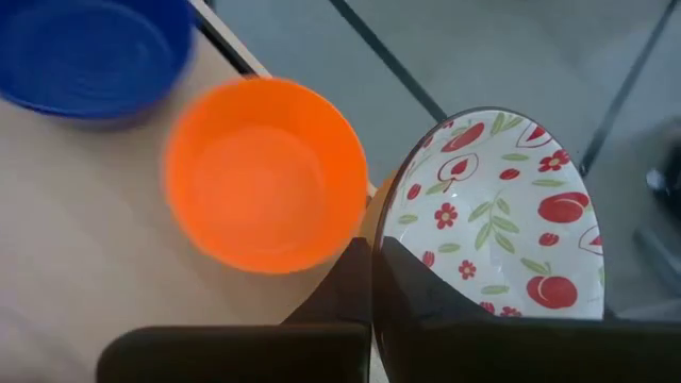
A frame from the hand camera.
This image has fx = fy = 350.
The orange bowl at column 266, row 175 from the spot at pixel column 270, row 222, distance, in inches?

about 1.3 in

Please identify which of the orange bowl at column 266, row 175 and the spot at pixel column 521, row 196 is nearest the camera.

the spot at pixel column 521, row 196

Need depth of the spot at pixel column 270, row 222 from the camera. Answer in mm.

about 238 mm

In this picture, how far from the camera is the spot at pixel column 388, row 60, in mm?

about 1559 mm

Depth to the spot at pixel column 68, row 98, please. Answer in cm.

about 21.0 cm

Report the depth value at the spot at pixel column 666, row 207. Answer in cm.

about 212.3 cm

